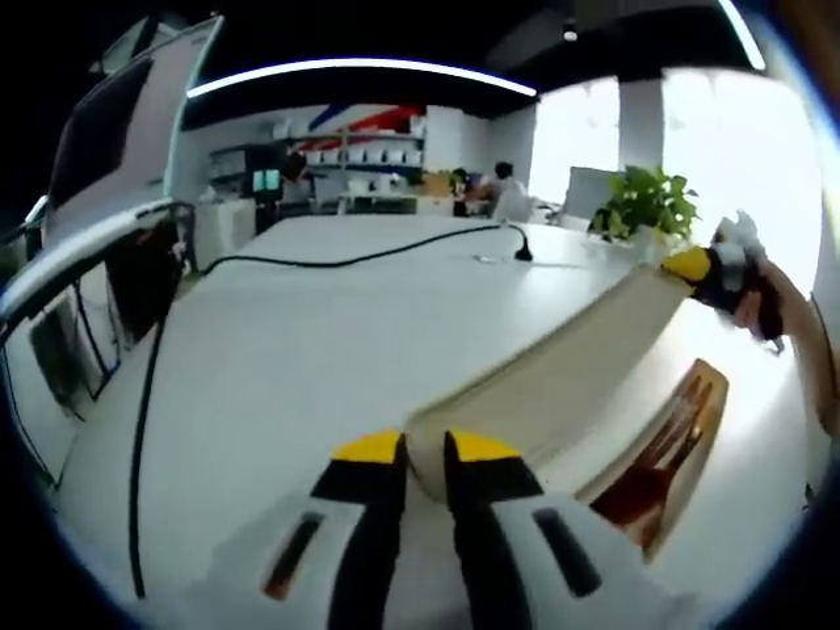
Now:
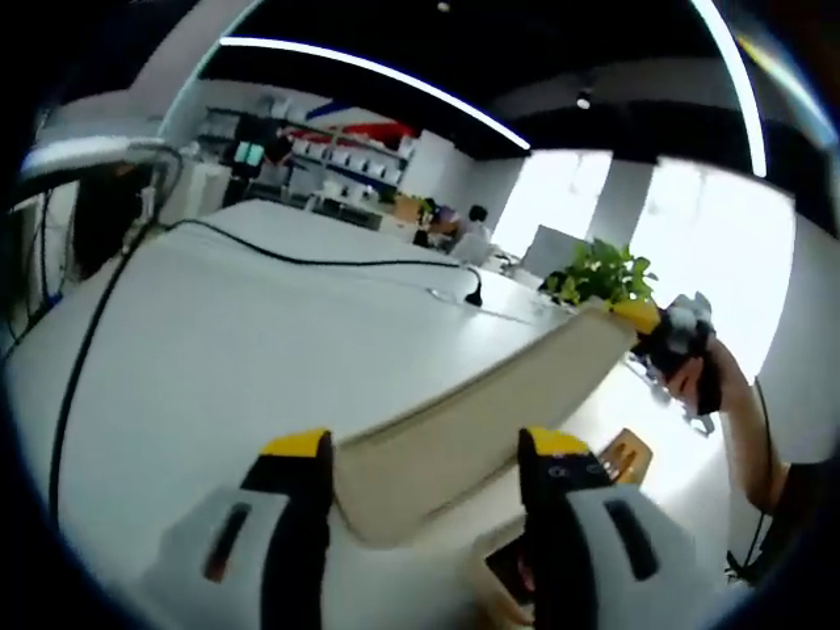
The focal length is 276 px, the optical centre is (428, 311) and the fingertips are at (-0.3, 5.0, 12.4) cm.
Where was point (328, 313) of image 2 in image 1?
[380, 305]
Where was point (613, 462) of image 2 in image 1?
[691, 398]
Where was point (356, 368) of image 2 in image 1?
[418, 350]
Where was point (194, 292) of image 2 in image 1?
[244, 322]
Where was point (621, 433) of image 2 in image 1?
[695, 365]
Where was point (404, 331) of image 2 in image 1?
[461, 303]
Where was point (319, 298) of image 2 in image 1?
[368, 294]
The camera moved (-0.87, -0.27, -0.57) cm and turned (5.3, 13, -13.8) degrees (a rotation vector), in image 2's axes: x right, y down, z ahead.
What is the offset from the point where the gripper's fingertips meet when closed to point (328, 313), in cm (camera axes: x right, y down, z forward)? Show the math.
Match in image 1: (380, 305)
Lens distortion: too large to triangulate
Estimated depth: about 25.6 cm
Right of the camera: about -9.7 cm
Down from the camera: about 0.2 cm
From the fingertips = (right, down, depth) - fingertips = (-9.7, 0.2, 25.6) - (-0.3, 5.0, 12.4) = (-9.4, -4.8, 13.2) cm
Is that point where the fingertips would close? no
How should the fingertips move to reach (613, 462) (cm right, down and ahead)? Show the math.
Match in image 1: (691, 398)
Lens distortion: too large to triangulate
Estimated depth: about 17.9 cm
Right of the camera: about 16.8 cm
Down from the camera: about 13.7 cm
From the fingertips = (right, down, depth) - fingertips = (16.8, 13.7, 17.9) - (-0.3, 5.0, 12.4) = (17.1, 8.7, 5.5) cm
Is that point where the fingertips would close? no
